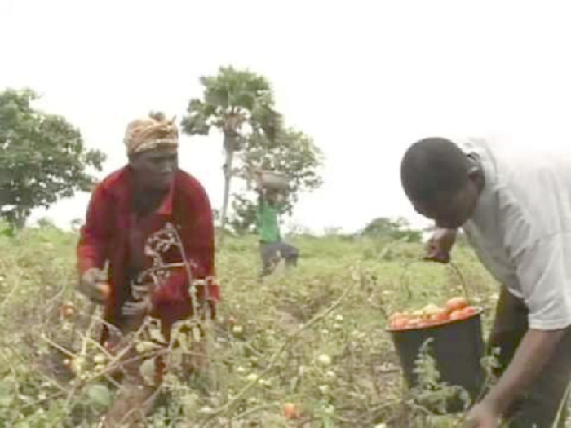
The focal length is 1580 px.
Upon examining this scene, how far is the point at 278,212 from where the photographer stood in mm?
12766

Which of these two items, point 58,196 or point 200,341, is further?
point 58,196

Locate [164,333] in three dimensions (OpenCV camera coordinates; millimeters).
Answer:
(-393, 389, 5109)

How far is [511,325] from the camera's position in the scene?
468cm

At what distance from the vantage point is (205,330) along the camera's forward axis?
4.38 meters

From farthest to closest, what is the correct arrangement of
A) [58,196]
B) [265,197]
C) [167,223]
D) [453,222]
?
[58,196], [265,197], [167,223], [453,222]

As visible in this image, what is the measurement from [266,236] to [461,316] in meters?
8.44

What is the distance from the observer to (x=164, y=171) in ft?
16.4

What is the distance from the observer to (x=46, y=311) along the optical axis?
6477 millimetres

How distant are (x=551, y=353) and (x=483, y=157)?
1.72 ft

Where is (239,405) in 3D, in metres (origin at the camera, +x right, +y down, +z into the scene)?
(-0.13, 0.54, 4.45)

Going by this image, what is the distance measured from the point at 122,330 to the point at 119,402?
2.59 feet

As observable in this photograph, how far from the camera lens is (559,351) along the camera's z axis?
172 inches

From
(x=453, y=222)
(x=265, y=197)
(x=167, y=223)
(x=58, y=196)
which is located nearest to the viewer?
(x=453, y=222)

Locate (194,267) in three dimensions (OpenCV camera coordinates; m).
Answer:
(-0.29, 0.17, 5.08)

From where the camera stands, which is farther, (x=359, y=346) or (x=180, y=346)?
(x=359, y=346)

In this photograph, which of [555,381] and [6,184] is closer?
[555,381]

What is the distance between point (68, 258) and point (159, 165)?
5644mm

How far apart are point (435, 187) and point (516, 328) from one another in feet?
3.37

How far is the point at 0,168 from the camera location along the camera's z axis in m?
37.1

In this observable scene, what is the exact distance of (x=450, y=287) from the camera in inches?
418

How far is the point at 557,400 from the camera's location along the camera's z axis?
4441 millimetres

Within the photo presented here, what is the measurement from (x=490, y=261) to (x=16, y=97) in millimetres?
36354
